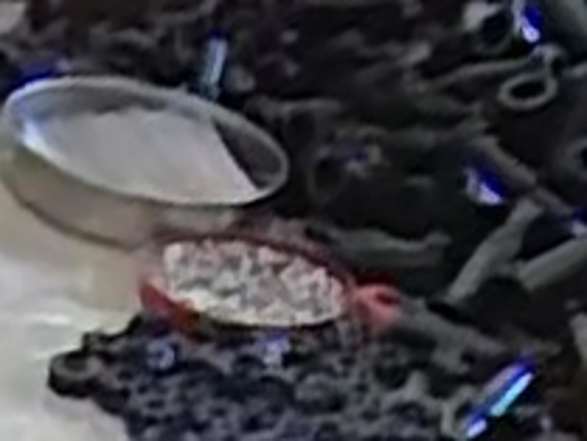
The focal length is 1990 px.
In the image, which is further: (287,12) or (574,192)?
(287,12)

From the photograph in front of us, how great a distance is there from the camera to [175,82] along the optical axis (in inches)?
36.18

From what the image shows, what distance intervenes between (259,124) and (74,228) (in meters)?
0.114

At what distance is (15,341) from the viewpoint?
0.715 m

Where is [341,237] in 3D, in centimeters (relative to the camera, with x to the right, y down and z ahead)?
(1.9, 0.7, 80.1)

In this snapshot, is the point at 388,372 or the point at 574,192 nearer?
the point at 388,372

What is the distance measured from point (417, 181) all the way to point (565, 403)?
151mm

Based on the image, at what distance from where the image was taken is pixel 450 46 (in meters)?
0.895

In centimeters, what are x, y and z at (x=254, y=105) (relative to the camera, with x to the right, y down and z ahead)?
(-1.8, -5.1, 89.1)

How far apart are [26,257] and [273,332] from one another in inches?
5.07

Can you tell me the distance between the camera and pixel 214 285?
778mm

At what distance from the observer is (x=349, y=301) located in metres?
0.764

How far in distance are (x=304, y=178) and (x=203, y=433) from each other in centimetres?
18.9

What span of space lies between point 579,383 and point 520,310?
6.8 cm

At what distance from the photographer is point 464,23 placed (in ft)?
2.956

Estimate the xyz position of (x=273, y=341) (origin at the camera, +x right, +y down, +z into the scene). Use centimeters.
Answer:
(-0.7, 4.3, 71.6)

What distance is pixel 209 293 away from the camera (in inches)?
30.40

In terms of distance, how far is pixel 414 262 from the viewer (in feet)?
2.517

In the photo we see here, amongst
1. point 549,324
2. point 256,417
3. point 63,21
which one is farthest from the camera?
point 63,21

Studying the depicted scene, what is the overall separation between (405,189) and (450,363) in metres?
0.103

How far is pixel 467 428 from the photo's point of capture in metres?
0.687

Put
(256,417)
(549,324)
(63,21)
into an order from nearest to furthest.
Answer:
(256,417), (549,324), (63,21)

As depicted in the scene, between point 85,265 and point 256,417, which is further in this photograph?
point 85,265
